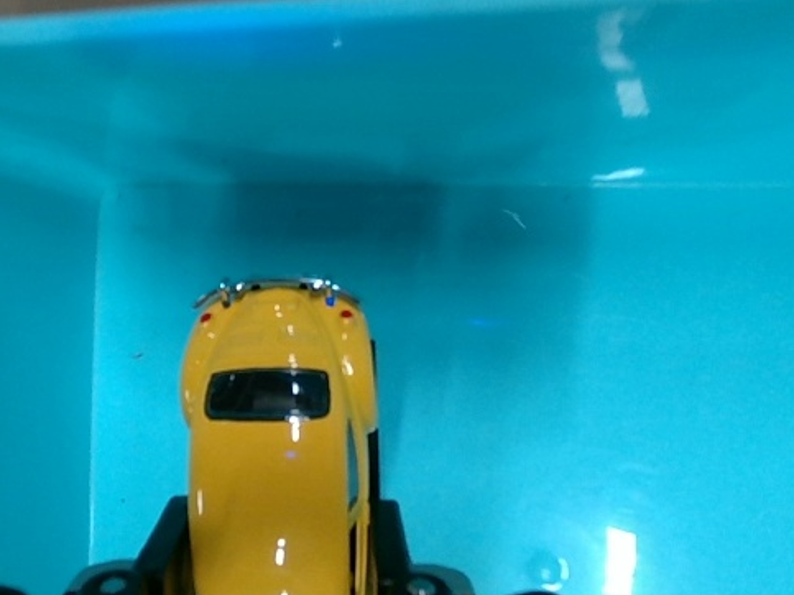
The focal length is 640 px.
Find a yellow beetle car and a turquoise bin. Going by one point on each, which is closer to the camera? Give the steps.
Yellow beetle car: at (280, 377), depth ≈ 13.5 cm
Turquoise bin: at (572, 183), depth ≈ 18.4 cm
Comparison: 13.5 < 18.4
Closer: yellow beetle car
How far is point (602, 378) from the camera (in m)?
0.185
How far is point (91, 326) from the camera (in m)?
0.220
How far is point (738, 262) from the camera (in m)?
0.175
